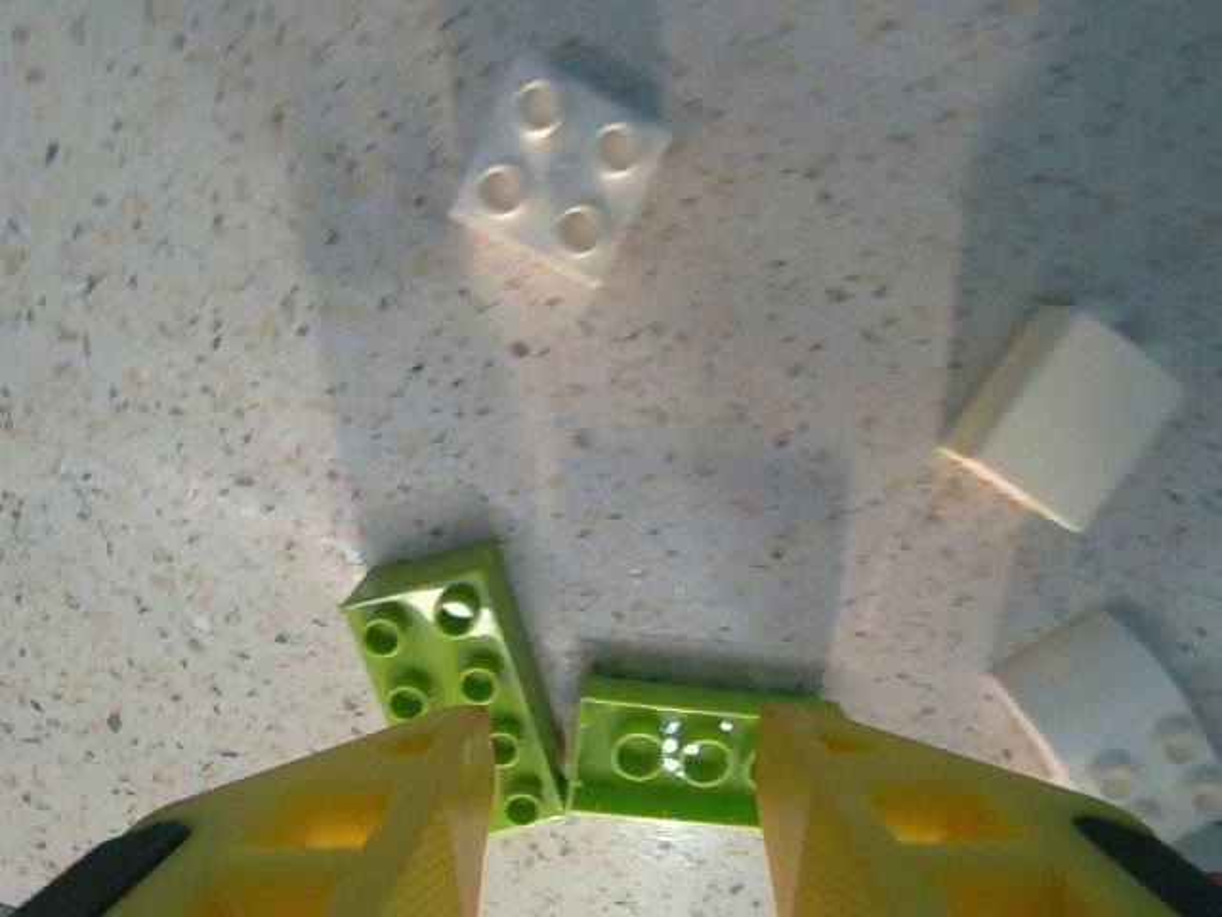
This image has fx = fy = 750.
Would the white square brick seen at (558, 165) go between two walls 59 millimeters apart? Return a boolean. true
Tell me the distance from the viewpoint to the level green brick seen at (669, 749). 176 millimeters, roughly.
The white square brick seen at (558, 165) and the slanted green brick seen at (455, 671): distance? About 105 millimeters apart.
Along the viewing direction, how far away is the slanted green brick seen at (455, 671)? The depth is 161 millimeters.
